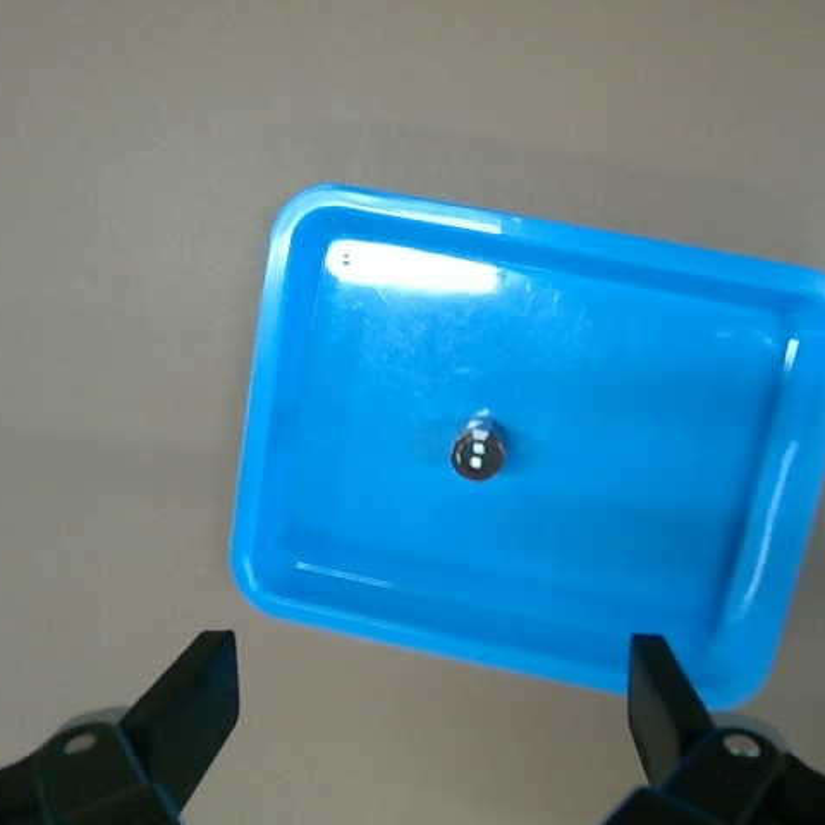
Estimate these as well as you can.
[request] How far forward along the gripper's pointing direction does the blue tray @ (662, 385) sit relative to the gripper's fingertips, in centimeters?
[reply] 24.3 cm
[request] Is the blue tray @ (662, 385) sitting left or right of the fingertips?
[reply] Right
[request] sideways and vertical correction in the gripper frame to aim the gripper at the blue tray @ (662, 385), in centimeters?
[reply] 12.3 cm right and 6.2 cm up
